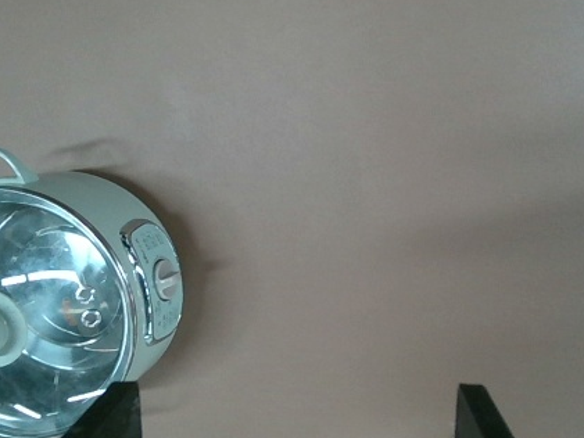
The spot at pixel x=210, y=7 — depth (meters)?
The depth of the spot at pixel x=210, y=7 is 0.571 meters.
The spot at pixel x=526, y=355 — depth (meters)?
The depth of the spot at pixel x=526, y=355 is 0.575 meters.
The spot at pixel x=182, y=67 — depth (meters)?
The depth of the spot at pixel x=182, y=67 is 0.586 meters.
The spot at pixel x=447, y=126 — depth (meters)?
The depth of the spot at pixel x=447, y=126 is 0.551 meters.
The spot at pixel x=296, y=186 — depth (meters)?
The depth of the spot at pixel x=296, y=186 is 0.587 meters.
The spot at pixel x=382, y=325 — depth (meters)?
The depth of the spot at pixel x=382, y=325 is 0.596 meters.
